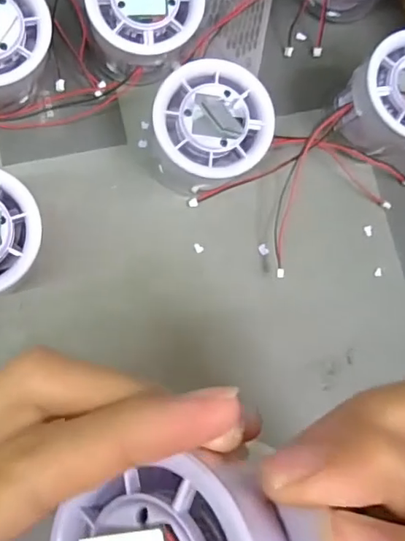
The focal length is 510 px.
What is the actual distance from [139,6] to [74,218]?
114 mm

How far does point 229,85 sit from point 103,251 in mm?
109

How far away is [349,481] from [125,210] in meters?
0.193

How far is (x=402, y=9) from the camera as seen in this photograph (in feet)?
1.042

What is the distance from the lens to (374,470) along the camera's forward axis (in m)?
0.120

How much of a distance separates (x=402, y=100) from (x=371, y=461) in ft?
0.653

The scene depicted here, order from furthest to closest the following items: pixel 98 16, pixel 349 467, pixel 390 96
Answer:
1. pixel 390 96
2. pixel 98 16
3. pixel 349 467

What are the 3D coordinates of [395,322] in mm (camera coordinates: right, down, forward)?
(108, 28, 315)

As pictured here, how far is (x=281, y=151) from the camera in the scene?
0.303 m

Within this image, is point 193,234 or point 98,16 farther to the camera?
point 193,234

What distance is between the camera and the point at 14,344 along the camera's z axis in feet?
0.851

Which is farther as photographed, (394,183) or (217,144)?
(394,183)

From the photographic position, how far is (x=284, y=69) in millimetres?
307

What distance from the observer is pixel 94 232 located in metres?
0.276

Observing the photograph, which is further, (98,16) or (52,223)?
(52,223)

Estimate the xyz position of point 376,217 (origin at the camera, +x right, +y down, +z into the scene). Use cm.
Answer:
(10.1, -3.2, 31.5)

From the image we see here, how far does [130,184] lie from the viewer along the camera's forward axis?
0.280m

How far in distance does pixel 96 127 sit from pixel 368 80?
0.144 meters

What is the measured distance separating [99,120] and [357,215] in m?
0.160

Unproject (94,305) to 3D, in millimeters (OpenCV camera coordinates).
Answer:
(-58, 19, 275)

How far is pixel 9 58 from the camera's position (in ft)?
0.734

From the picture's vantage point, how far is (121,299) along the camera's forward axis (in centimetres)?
27.8

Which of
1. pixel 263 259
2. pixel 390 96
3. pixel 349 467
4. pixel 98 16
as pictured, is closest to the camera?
pixel 349 467
